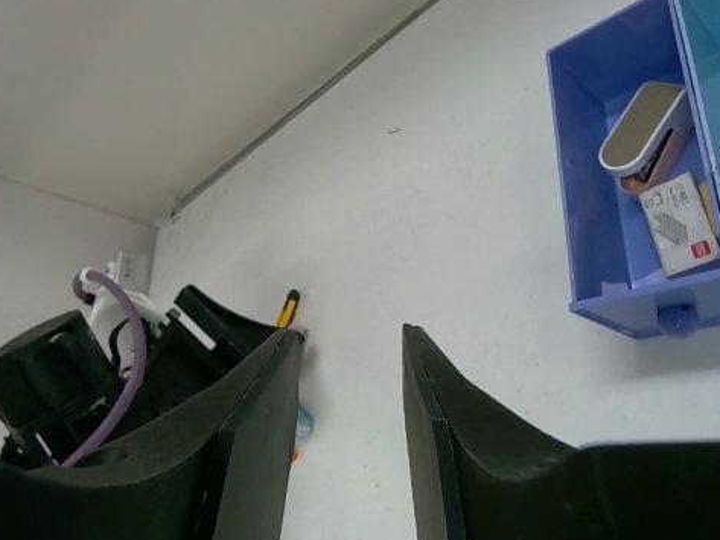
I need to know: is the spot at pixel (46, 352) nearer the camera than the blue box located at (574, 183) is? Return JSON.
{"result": false}

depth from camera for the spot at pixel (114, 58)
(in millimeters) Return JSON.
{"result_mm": 683}

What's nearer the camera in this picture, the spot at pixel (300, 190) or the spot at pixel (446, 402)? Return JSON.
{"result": "spot at pixel (446, 402)"}

